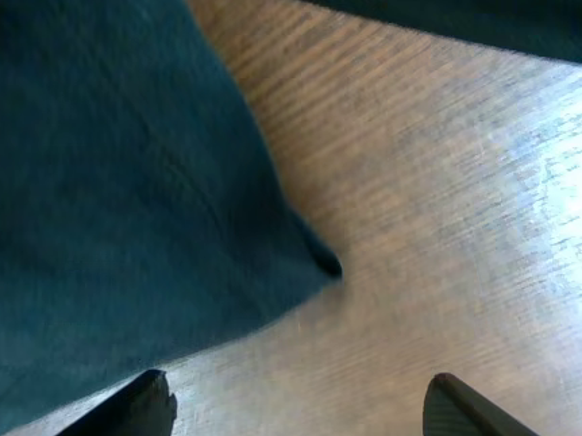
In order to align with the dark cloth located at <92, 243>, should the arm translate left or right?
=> I'd say left.
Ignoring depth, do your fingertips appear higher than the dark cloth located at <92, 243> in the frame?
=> No.
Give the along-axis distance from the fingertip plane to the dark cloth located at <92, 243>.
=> 3.5 cm or so.
